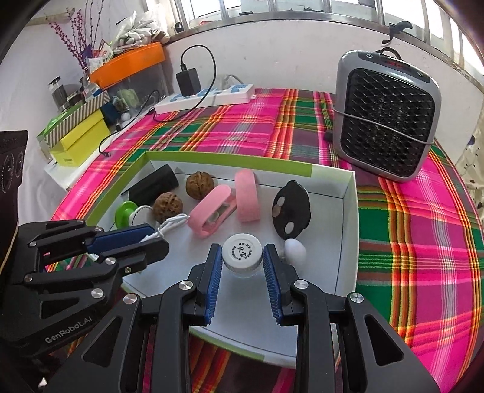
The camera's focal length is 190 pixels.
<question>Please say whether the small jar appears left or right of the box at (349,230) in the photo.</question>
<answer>left</answer>
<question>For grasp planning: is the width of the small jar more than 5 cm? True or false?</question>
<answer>False.</answer>
